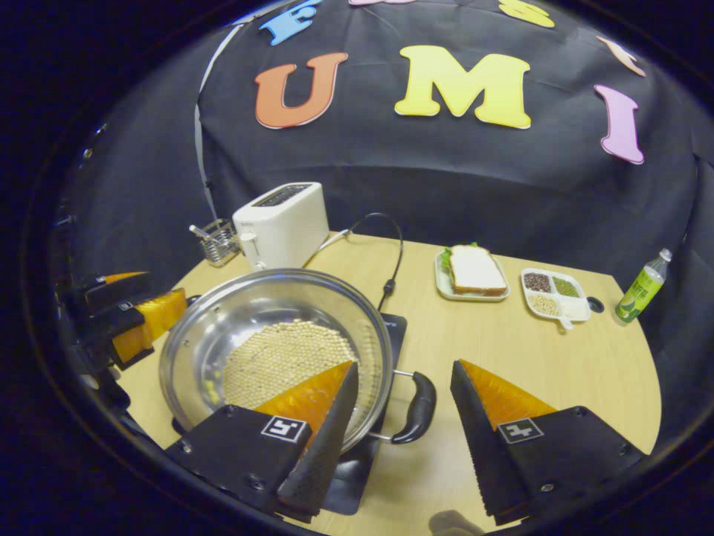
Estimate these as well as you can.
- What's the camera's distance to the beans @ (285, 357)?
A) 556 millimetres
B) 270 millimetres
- B) 270 millimetres
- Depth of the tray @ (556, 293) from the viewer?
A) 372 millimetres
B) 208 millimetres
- A) 372 millimetres
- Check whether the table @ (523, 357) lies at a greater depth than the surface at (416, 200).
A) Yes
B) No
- B) No
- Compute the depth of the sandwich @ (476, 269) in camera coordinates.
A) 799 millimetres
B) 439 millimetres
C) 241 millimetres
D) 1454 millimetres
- B) 439 millimetres
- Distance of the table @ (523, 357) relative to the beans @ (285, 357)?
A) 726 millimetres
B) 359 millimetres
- B) 359 millimetres
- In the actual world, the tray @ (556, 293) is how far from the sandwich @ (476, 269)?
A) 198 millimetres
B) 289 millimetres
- A) 198 millimetres
